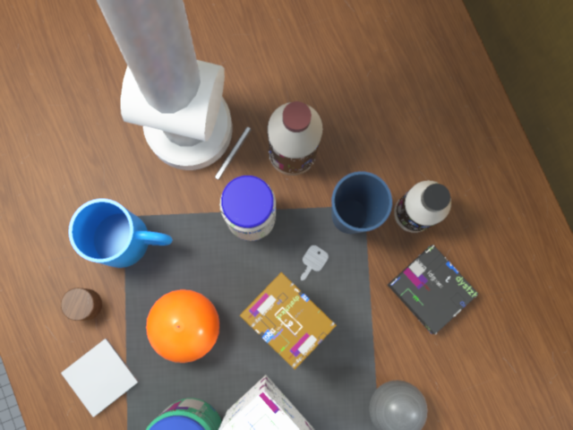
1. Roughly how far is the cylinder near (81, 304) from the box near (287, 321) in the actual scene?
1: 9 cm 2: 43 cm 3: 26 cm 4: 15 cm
3: 26 cm
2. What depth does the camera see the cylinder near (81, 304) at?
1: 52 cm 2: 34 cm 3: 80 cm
3: 80 cm
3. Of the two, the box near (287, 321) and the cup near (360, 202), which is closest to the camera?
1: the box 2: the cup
1: the box
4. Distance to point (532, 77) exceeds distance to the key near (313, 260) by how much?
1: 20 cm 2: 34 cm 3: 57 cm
1: 20 cm
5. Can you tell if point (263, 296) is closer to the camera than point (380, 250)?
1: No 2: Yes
2: Yes
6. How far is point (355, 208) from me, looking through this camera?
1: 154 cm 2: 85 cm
2: 85 cm
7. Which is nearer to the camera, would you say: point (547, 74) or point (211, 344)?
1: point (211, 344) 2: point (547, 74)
1: point (211, 344)
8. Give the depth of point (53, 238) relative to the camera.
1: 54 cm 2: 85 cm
2: 85 cm
